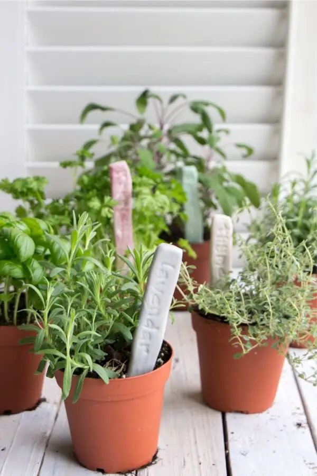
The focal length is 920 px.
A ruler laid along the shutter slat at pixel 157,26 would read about 13.0 in.
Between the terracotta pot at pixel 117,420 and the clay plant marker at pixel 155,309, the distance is 3.8 in.
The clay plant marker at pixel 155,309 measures 0.8 in across.
